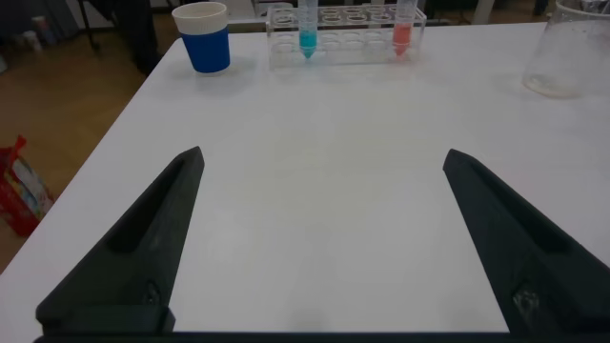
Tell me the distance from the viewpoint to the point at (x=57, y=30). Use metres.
2.580
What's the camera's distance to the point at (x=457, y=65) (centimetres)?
49.2
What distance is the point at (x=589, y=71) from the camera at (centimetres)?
38.5
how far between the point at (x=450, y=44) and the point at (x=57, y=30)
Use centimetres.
322.7
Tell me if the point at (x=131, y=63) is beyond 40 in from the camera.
Yes.
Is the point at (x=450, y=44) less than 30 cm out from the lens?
No.
